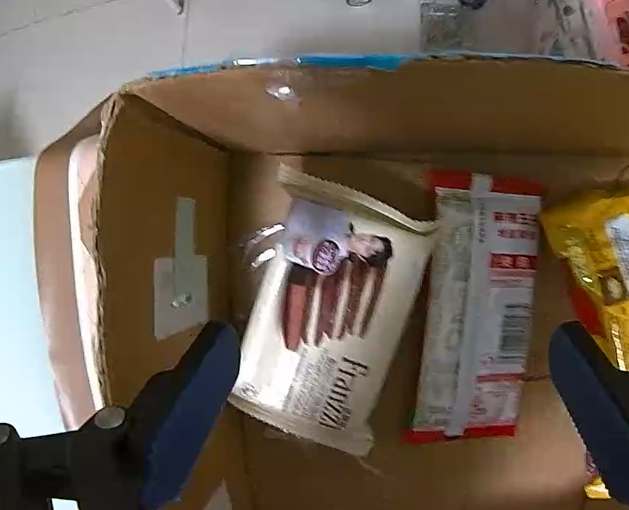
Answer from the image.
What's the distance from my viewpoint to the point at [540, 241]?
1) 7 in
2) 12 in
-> 1
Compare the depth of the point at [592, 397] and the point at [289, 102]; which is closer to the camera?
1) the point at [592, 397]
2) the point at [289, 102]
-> 1
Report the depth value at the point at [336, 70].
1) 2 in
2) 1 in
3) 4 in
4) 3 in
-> 3
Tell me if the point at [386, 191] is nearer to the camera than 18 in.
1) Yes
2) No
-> 1
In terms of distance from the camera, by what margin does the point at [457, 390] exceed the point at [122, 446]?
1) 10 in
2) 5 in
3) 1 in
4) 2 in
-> 2
